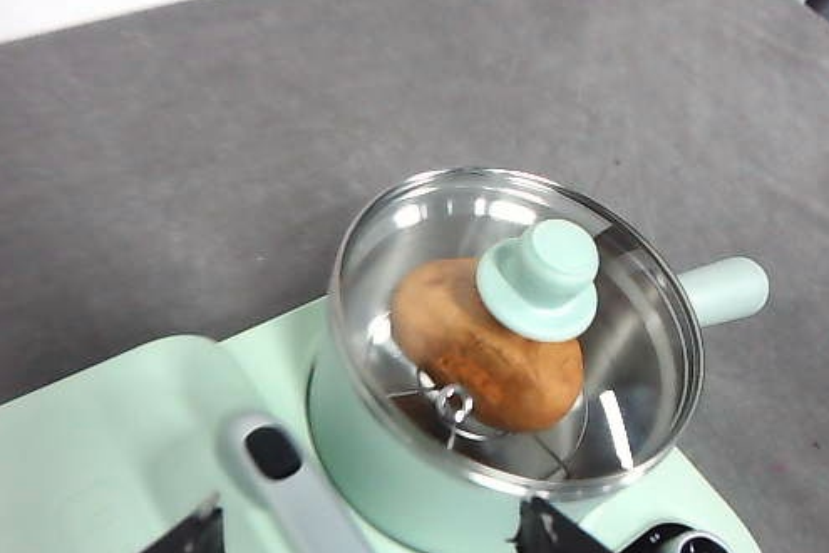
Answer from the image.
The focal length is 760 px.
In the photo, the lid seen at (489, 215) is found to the right of the gripper.
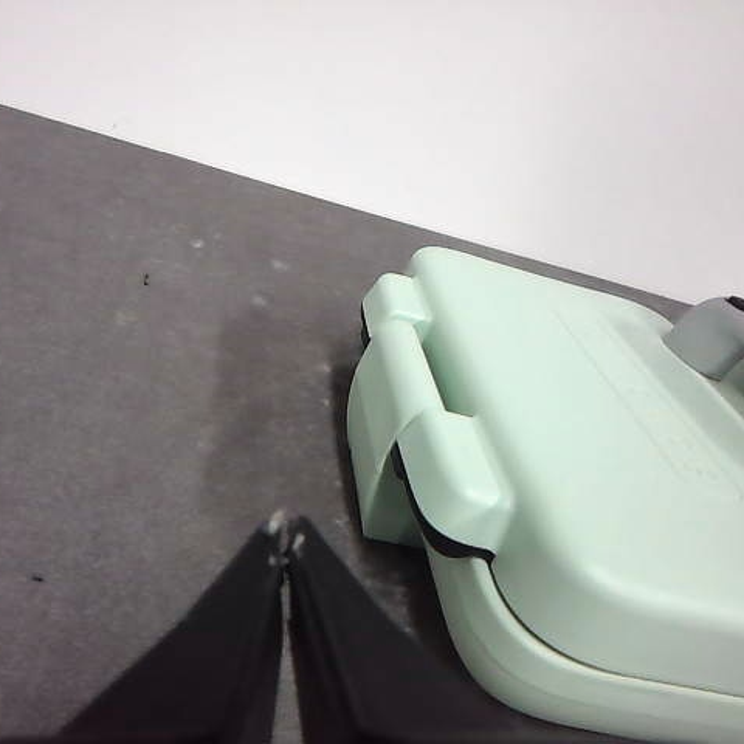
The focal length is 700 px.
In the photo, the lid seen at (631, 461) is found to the right of the gripper.
